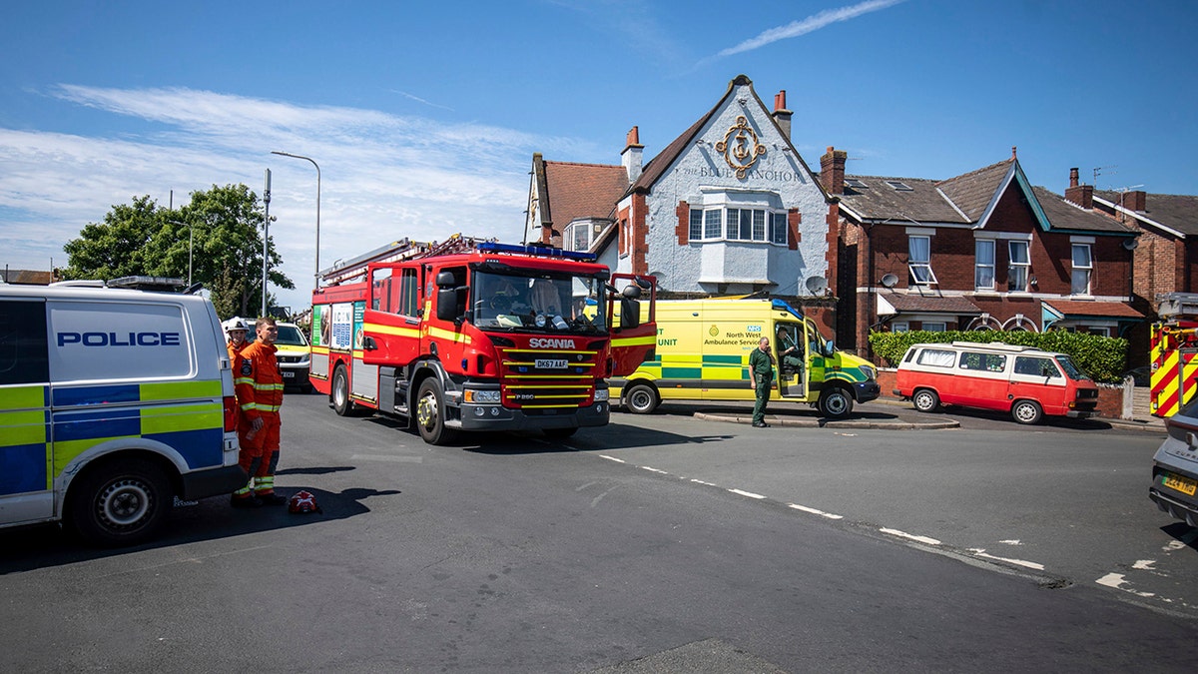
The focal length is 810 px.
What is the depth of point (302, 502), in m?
7.492
